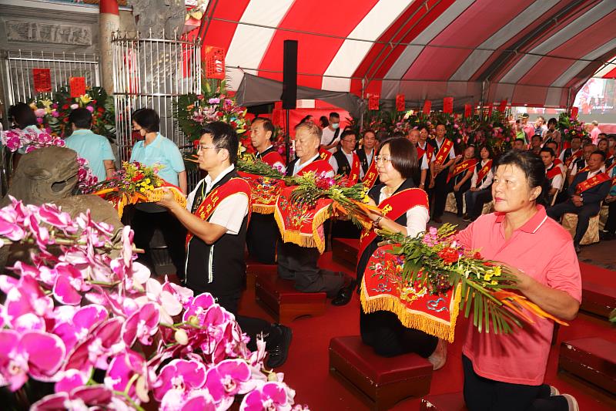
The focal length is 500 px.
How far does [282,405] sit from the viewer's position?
2.54 feet

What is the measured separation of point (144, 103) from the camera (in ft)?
14.8

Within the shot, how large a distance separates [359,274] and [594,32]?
12216mm

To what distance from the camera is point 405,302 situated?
2.28 m

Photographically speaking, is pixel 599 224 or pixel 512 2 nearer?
pixel 599 224

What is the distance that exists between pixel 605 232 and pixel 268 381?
7.12m

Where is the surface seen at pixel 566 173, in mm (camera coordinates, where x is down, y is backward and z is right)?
(-456, -7188, 3732)

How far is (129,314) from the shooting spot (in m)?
0.66

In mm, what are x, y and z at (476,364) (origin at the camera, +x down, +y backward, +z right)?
(649, -2035, 688)

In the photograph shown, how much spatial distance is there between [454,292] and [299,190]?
1169mm

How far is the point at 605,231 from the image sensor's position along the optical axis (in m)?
6.70

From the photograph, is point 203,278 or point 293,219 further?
point 293,219

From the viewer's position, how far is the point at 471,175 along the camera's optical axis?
25.1ft

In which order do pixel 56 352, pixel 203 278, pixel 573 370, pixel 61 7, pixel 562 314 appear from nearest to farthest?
pixel 56 352 < pixel 562 314 < pixel 203 278 < pixel 573 370 < pixel 61 7

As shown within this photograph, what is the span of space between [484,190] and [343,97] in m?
3.28

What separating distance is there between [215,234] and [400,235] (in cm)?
85

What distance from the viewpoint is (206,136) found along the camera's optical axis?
2.45m

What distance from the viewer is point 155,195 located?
7.61ft

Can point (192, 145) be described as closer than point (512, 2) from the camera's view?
Yes

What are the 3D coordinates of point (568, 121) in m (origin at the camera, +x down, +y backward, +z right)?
(-1.60, -9.46, 4.96)

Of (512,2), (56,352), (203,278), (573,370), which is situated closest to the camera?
(56,352)

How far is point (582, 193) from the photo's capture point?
19.3ft

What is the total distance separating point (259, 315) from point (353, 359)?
126cm
